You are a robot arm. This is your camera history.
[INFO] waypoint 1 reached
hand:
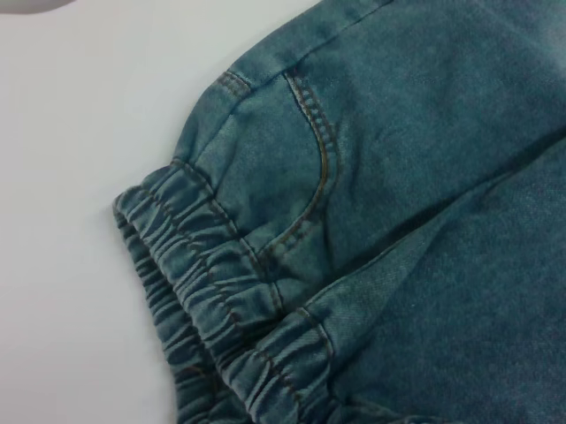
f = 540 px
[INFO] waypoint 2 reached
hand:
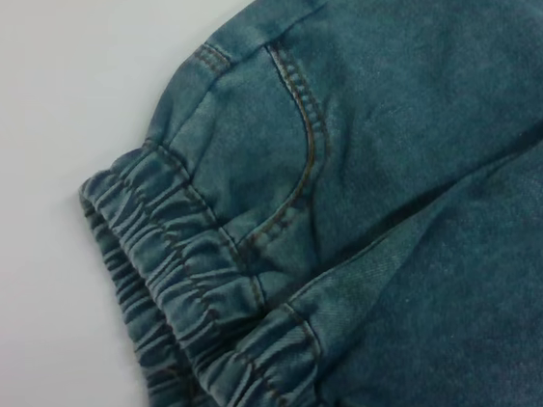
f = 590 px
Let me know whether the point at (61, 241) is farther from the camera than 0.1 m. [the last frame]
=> yes
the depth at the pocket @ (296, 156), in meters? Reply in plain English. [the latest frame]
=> Roughly 0.272 m.
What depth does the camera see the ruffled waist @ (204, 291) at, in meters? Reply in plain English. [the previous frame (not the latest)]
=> Estimated at 0.245 m.
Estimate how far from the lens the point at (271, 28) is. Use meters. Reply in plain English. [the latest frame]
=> I'd say 0.291 m.
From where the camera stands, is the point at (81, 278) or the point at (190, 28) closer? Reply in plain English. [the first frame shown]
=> The point at (81, 278), it seems.
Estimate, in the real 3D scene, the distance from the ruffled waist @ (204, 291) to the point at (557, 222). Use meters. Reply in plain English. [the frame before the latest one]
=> Estimated: 0.165 m.
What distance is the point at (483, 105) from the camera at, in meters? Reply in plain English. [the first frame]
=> Somewhere near 0.286 m.
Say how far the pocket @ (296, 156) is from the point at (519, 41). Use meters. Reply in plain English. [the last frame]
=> Approximately 0.125 m.
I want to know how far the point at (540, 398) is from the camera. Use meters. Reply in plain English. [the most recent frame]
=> Somewhere near 0.236 m.
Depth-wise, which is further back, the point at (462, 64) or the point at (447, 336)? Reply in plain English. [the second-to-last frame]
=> The point at (462, 64).
